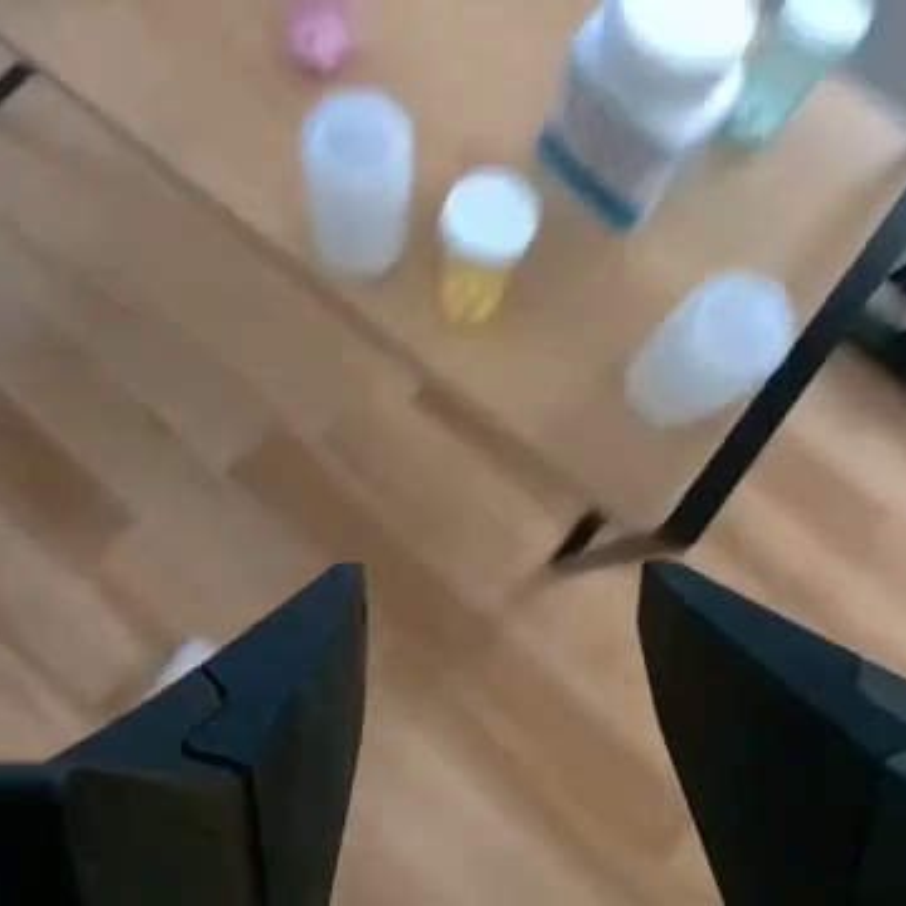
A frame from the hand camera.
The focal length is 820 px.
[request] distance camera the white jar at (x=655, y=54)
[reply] roughly 8.4 inches
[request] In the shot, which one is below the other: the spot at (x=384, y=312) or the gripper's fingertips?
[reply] the gripper's fingertips
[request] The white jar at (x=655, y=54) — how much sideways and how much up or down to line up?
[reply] right by 1.8 inches, then up by 3.1 inches
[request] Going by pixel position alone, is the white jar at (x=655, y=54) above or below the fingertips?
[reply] above
